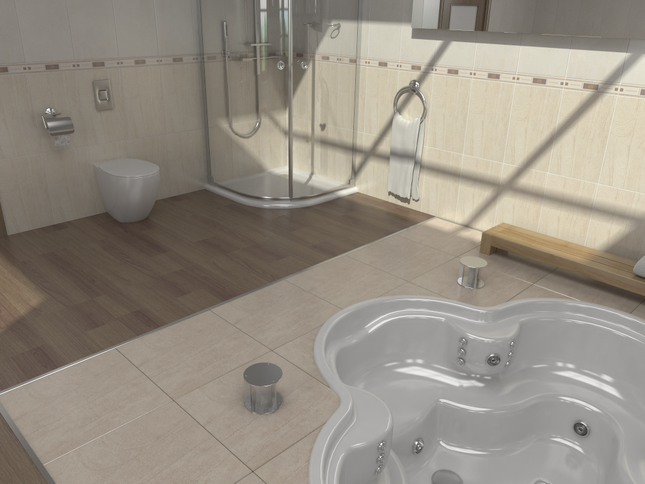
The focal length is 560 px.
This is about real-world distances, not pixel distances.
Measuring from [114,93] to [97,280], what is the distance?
4.88ft

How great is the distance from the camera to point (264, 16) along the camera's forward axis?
12.3 ft

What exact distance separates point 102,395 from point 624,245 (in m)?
2.88

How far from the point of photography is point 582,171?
330cm

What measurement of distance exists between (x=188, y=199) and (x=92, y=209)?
717 mm

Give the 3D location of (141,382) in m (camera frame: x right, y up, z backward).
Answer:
(-0.74, -0.57, -2.28)

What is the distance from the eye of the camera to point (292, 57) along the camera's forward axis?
153 inches

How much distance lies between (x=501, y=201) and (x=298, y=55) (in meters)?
1.72

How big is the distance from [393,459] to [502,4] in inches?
103

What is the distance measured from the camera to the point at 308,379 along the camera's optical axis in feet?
7.60

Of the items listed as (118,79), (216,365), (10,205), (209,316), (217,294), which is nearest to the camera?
(216,365)

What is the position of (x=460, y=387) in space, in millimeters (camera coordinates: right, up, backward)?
(713, -755, -2893)

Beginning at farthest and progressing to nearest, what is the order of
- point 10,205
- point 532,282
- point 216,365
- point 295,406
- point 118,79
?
1. point 118,79
2. point 10,205
3. point 532,282
4. point 216,365
5. point 295,406

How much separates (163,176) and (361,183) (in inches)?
62.3

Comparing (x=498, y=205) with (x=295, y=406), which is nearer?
(x=295, y=406)

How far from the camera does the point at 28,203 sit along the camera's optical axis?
12.1 ft

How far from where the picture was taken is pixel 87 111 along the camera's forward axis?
3797 millimetres

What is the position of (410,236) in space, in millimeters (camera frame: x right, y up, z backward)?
(595, 36, -3779)

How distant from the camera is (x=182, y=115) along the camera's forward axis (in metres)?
4.32

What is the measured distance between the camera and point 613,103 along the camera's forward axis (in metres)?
3.08

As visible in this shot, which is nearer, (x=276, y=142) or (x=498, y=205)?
(x=498, y=205)

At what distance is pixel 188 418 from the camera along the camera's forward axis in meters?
2.09

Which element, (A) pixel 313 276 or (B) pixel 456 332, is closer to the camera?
(B) pixel 456 332
